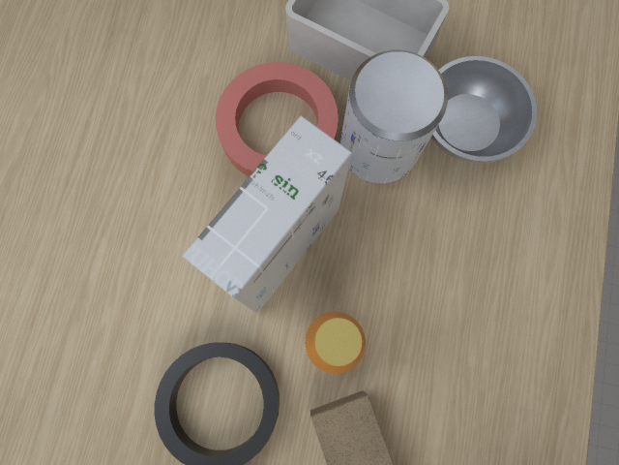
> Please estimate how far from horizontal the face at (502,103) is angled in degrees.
46 deg
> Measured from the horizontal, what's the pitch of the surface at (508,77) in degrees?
77 deg
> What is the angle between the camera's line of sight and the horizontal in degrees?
78 deg
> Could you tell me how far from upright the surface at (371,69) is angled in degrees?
90 deg
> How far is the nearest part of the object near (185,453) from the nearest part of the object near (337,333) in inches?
1.3 inches
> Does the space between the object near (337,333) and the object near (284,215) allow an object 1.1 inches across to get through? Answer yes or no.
yes
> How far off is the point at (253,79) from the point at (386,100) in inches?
6.0 inches
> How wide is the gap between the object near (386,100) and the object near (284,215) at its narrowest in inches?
1.4 inches
